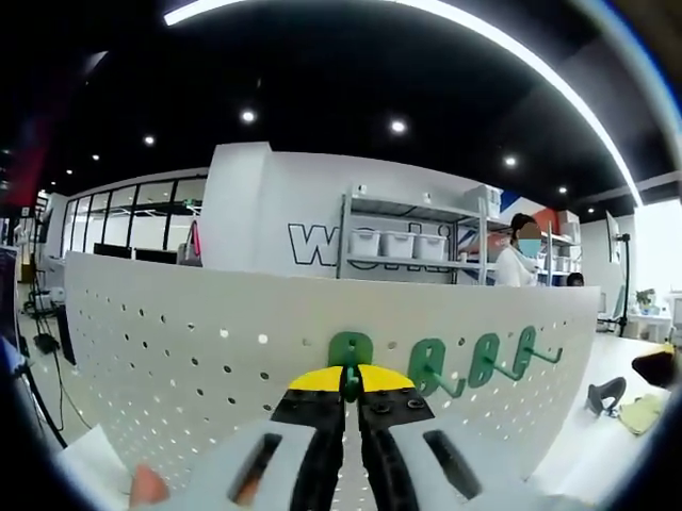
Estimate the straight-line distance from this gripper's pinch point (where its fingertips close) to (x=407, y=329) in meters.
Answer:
0.041

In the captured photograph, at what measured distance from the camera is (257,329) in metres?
0.120

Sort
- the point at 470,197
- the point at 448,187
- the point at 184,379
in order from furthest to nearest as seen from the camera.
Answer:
the point at 448,187 > the point at 470,197 > the point at 184,379

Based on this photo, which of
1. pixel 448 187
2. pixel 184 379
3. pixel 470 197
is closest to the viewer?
pixel 184 379

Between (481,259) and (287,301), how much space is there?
243.4 centimetres

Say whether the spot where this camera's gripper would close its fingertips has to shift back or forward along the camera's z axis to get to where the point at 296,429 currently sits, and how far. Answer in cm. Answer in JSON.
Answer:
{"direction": "back", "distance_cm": 7.3}

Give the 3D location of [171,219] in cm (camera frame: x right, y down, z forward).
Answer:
(-283.1, -66.3, 278.6)

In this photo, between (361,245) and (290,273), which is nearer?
(361,245)

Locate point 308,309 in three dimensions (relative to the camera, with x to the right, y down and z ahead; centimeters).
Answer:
(-2.1, 2.7, 12.4)

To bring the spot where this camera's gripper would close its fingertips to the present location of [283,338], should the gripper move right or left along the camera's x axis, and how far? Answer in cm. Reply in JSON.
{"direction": "left", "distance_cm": 3.4}

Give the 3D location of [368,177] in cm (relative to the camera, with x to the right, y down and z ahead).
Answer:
(27.0, -104.2, 266.9)

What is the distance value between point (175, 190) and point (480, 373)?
4.166 meters

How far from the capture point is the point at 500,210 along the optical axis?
9.463 feet

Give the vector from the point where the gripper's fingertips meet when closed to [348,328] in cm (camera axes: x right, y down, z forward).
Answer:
(0.4, -1.2, 0.1)

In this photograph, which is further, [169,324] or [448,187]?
[448,187]

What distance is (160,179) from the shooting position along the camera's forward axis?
9.020 feet

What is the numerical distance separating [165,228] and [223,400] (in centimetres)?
392.5

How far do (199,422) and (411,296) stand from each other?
0.610ft

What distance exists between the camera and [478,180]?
293.0 centimetres

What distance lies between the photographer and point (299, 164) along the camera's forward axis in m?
2.587

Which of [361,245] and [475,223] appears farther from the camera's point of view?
[475,223]

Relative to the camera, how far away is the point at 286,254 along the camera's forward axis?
98.76 inches

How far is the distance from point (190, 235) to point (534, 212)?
5.273 meters

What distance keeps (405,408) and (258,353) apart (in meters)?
0.092

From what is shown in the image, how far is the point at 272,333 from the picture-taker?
0.398ft

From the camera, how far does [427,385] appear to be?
0.129 meters

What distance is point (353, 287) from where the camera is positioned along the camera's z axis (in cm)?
12.6
